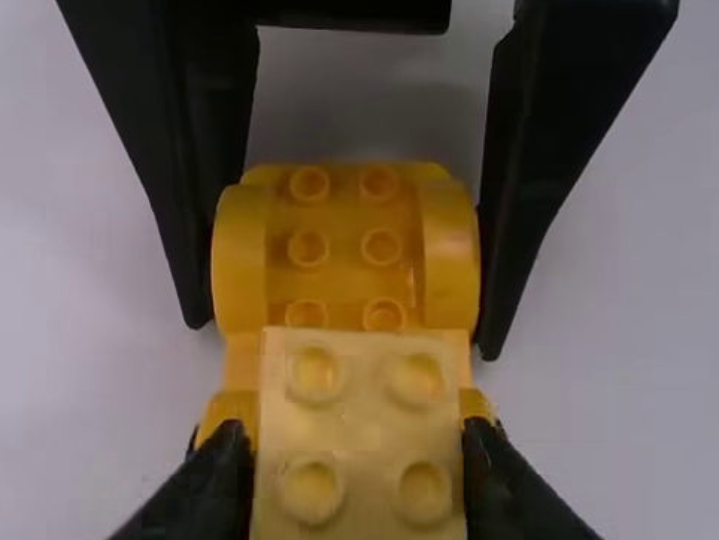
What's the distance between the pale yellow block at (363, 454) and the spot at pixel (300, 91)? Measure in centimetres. approximately 12.0 cm
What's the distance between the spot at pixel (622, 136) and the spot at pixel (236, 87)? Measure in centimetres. approximately 11.1 cm
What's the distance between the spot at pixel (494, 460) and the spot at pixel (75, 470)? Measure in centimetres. approximately 10.3 cm
